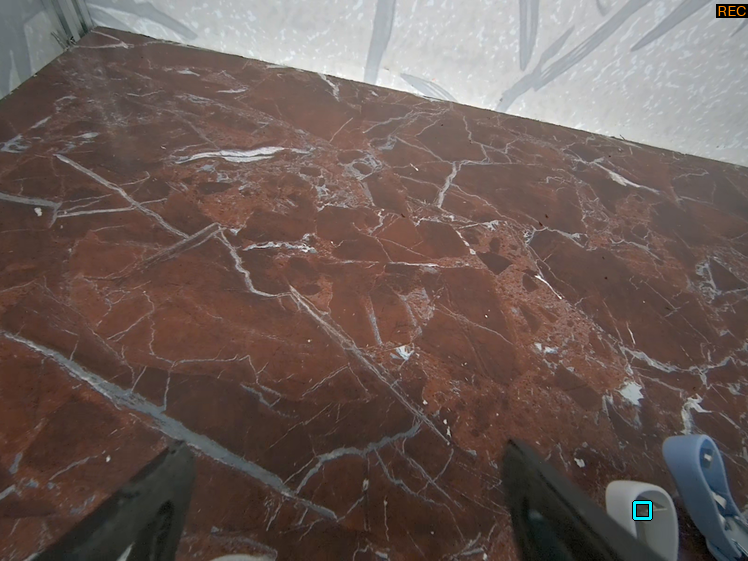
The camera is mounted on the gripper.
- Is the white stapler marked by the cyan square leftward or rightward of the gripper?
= right
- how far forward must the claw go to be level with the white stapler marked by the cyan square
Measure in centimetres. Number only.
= 3
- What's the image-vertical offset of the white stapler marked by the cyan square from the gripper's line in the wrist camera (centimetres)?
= down by 8
